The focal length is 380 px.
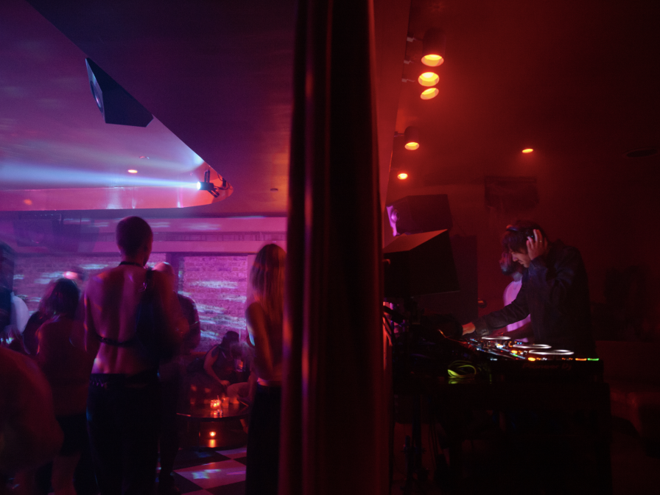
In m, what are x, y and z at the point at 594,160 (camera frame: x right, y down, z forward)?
(3.08, -1.02, 4.50)

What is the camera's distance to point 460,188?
5.37 m

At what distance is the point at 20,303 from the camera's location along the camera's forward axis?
406 centimetres

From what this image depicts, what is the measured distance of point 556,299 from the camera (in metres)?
2.41

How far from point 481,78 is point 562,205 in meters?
3.25

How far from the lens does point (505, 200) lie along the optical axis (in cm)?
521

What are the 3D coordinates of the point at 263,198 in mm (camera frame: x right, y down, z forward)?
(-914, -668, 5172)

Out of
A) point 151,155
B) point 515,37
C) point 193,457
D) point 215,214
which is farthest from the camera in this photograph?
point 215,214

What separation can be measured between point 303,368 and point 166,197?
229 inches

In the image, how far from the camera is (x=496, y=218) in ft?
17.4

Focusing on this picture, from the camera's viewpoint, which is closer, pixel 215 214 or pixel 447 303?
pixel 447 303

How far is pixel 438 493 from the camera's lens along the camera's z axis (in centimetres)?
207

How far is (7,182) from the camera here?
591cm

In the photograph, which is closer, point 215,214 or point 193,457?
point 193,457

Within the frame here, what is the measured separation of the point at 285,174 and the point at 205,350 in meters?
4.48

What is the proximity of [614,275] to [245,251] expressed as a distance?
18.3 feet

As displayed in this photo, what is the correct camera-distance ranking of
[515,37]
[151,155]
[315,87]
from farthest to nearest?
[151,155] → [515,37] → [315,87]

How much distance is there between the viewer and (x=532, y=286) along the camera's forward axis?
258 cm

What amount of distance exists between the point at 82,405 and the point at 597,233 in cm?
605

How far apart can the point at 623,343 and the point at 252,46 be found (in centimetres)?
506

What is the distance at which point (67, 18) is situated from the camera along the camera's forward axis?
172 cm

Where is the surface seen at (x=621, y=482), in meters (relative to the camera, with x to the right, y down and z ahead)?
(1.93, 1.56, 2.57)

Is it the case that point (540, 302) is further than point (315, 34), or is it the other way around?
point (540, 302)
